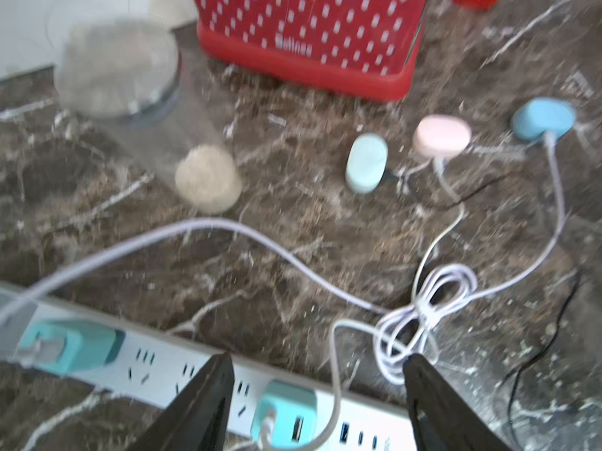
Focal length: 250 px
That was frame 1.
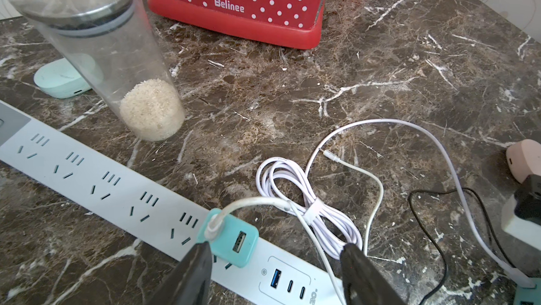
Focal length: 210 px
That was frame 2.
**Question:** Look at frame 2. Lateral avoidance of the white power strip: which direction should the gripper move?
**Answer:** right

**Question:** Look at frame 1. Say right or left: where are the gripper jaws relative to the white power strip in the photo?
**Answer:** right

